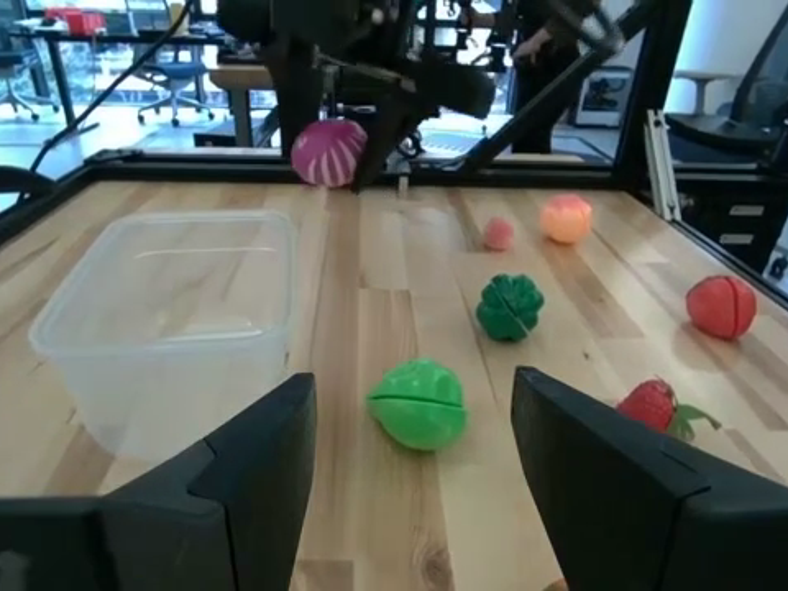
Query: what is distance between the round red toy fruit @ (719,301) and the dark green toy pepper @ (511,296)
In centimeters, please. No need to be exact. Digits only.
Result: 17
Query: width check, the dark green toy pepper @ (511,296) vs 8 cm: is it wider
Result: nope
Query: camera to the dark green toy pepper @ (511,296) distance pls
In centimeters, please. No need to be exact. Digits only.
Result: 38
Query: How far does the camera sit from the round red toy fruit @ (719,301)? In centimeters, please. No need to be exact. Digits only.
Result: 40
